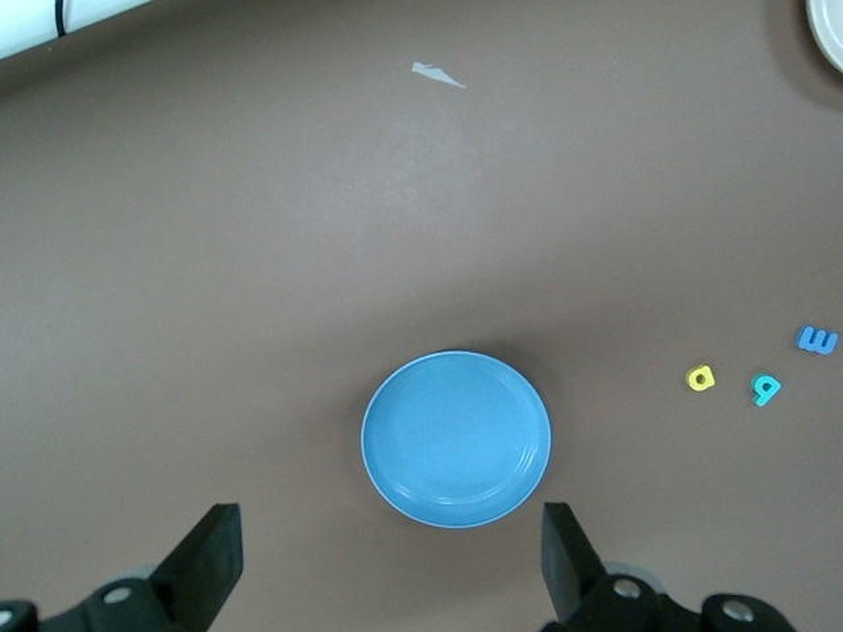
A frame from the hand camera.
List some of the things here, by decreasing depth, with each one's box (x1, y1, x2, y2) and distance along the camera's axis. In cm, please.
1. blue plate: [361, 352, 551, 528], 54.8 cm
2. yellow letter: [686, 365, 715, 391], 54.0 cm
3. blue letter: [752, 374, 781, 407], 54.0 cm
4. blue letter: [796, 325, 839, 354], 52.8 cm

